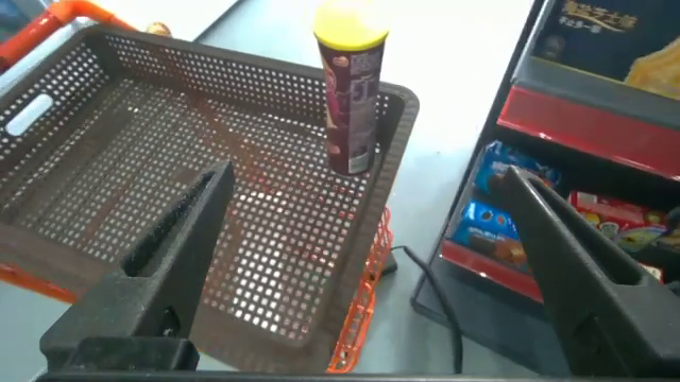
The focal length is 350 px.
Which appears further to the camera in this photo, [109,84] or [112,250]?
[109,84]

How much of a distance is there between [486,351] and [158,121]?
1092 millimetres

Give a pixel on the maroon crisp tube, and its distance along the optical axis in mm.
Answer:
[351, 106], 344 mm

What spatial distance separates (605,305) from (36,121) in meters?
0.680

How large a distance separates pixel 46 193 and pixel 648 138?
2.376ft

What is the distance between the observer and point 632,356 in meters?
0.069

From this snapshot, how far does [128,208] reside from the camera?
46.2 centimetres

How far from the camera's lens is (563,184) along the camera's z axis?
68.1cm

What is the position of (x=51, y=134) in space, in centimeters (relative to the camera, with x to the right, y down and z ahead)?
(-44.2, -9.5, 52.5)

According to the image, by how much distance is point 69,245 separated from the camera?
43.5 centimetres

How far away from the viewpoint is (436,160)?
1466 millimetres

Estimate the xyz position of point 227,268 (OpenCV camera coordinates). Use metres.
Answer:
(-0.133, 0.087, 0.411)

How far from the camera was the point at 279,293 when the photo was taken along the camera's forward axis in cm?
39.2

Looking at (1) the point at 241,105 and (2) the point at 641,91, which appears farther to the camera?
(1) the point at 241,105

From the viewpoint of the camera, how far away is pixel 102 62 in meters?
0.567

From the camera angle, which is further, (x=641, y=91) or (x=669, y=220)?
(x=669, y=220)

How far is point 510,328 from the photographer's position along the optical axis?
3.383 ft

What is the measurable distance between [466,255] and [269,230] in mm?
458
